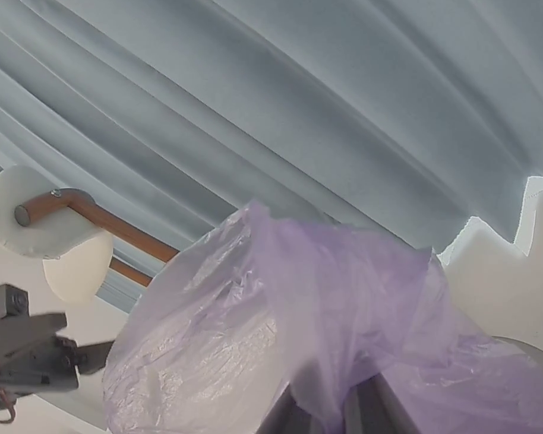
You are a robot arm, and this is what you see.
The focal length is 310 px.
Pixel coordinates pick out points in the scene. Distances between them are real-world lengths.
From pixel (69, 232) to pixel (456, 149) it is 0.584 m.
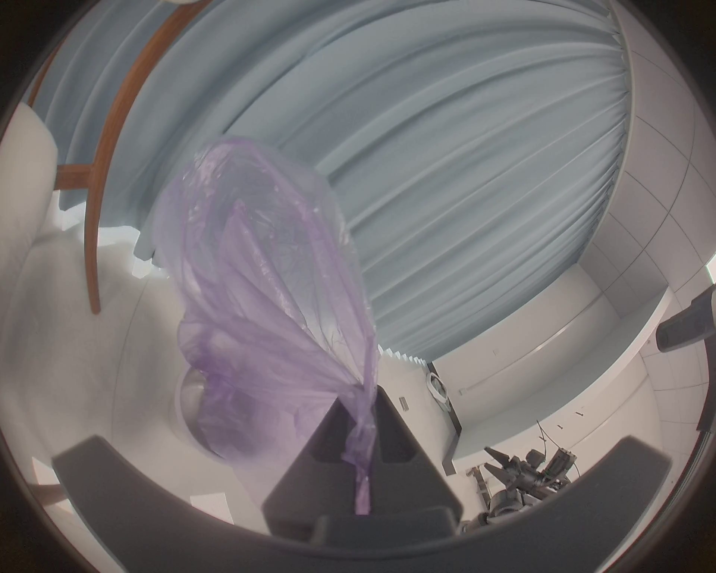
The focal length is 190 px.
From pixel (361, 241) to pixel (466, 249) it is 0.574 m.
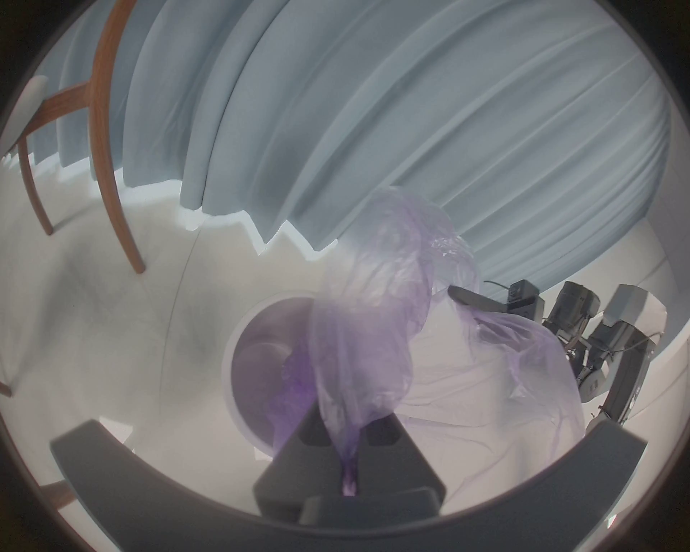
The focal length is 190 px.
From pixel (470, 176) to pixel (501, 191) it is 0.186 m.
